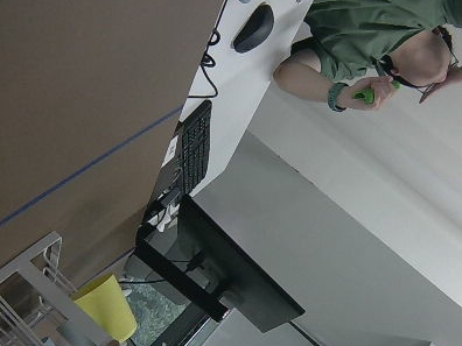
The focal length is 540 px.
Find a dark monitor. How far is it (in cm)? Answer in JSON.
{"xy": [236, 279], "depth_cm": 114.2}
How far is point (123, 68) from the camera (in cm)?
56.8
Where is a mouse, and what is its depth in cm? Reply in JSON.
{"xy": [254, 32], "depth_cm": 106.6}
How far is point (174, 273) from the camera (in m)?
1.237
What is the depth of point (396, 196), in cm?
253.6
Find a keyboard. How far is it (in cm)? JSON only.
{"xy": [194, 129], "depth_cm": 120.5}
